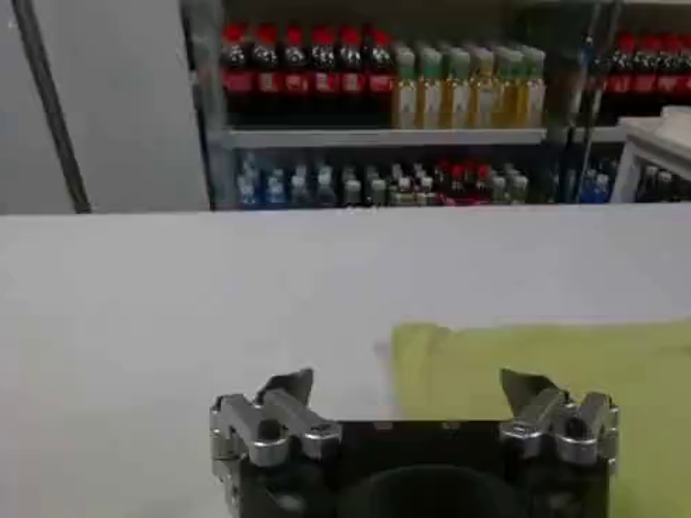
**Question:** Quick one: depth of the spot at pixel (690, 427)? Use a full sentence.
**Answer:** From the lens, the spot at pixel (690, 427) is about 26.9 cm away.

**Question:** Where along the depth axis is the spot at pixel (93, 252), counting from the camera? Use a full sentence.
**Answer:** The distance from the camera to the spot at pixel (93, 252) is 49.0 cm.

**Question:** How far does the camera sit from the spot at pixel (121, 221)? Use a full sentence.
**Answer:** The photo places the spot at pixel (121, 221) at a depth of 55.2 cm.

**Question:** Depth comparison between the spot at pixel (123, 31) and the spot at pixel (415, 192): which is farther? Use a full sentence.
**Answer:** In this photo, of the spot at pixel (123, 31) and the spot at pixel (415, 192), the more distant one is the spot at pixel (123, 31).

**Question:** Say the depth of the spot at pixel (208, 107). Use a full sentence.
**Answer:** The distance from the camera to the spot at pixel (208, 107) is 113.0 cm.

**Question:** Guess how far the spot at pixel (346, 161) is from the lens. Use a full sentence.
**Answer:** By my estimate, the spot at pixel (346, 161) is 145.1 cm from the camera.

